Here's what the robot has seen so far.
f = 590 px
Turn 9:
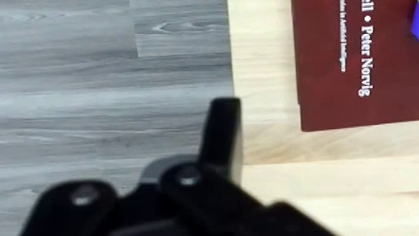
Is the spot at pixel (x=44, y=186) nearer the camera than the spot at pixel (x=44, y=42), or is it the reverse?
The spot at pixel (x=44, y=42)
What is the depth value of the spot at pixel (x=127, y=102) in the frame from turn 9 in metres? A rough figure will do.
Around 1.5 m
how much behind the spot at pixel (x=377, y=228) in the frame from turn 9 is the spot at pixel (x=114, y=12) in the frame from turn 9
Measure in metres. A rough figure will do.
Around 0.8 m
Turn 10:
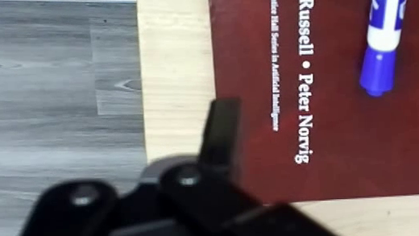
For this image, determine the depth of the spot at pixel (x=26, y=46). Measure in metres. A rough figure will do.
Around 1.3 m
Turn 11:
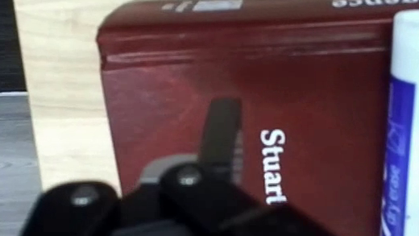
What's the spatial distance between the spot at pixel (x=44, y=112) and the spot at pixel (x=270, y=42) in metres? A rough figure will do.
Around 0.1 m
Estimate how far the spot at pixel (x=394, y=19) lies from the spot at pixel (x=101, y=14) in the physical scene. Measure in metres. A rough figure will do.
Around 0.1 m
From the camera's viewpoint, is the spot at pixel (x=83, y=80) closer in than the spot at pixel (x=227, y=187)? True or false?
False
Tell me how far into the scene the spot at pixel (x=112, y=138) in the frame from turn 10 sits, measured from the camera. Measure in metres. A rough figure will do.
Around 1.4 m
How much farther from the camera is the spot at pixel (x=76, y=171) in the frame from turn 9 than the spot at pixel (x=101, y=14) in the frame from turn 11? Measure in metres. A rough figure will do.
1.4 m
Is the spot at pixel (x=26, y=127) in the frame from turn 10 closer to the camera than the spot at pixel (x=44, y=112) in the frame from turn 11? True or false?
False
